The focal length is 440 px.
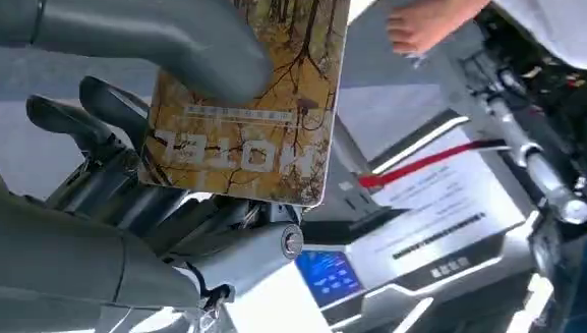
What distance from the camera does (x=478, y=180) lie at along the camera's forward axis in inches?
231.77

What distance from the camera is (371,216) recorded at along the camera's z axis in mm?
1465

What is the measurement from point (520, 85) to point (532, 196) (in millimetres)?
4372

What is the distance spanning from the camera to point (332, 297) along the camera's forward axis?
733.8 cm

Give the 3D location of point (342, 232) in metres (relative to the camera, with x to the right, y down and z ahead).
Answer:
(0.150, 0.206, 1.414)

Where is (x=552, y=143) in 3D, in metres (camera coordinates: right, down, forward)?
(1.062, -0.099, 1.875)

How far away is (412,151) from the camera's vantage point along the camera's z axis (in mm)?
5991

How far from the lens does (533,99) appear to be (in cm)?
186.4

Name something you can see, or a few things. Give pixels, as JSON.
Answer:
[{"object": "card", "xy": [301, 43]}]

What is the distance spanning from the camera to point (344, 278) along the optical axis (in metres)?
7.383

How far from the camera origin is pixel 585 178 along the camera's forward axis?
6.048 ft

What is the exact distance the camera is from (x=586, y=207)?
5.893ft

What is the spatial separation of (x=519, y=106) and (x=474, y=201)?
438.2 cm
